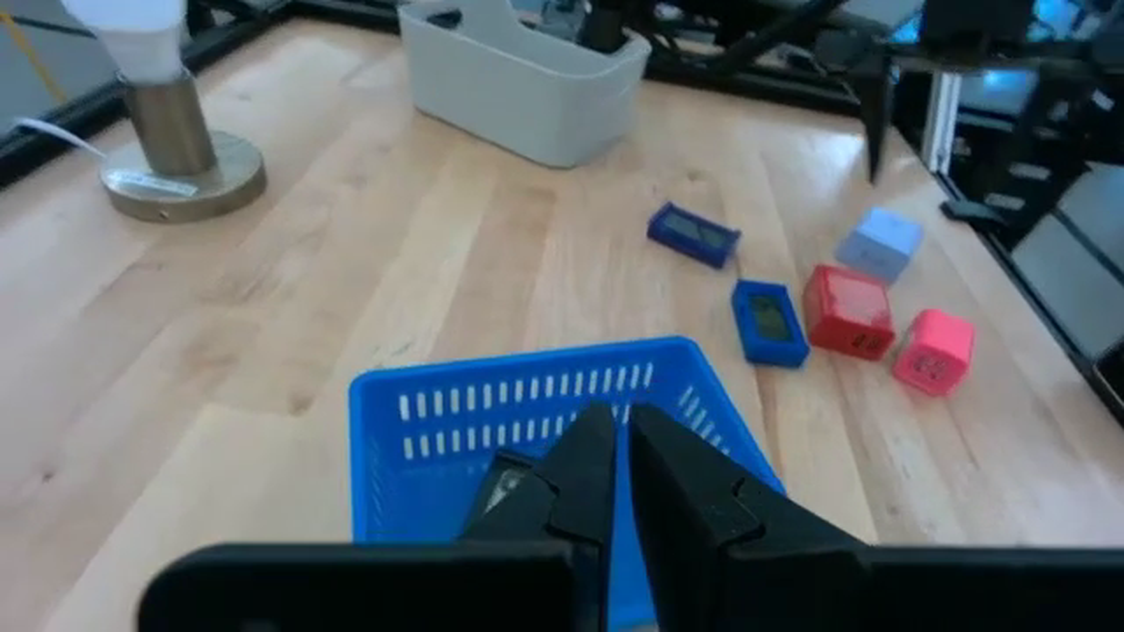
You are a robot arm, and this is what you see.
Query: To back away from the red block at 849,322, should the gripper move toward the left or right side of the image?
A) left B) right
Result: A
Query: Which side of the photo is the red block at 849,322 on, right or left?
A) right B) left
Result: A
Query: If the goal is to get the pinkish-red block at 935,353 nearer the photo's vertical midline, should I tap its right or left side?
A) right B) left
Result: A
